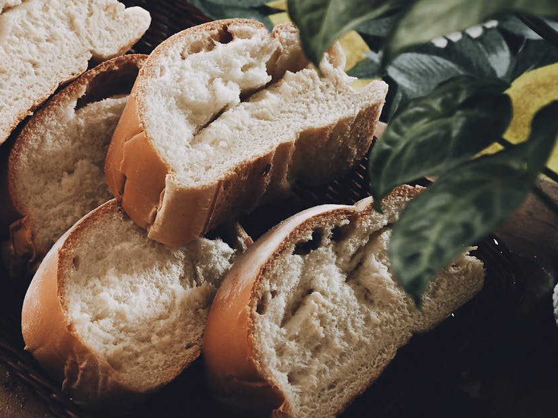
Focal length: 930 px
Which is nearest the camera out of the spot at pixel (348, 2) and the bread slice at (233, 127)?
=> spot at pixel (348, 2)
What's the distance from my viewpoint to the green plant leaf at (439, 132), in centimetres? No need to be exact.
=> 28
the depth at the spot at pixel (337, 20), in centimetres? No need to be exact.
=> 26
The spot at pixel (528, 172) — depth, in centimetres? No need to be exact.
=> 26
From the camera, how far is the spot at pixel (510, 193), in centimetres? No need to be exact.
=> 26
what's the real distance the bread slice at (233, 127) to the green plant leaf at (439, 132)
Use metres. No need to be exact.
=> 0.11
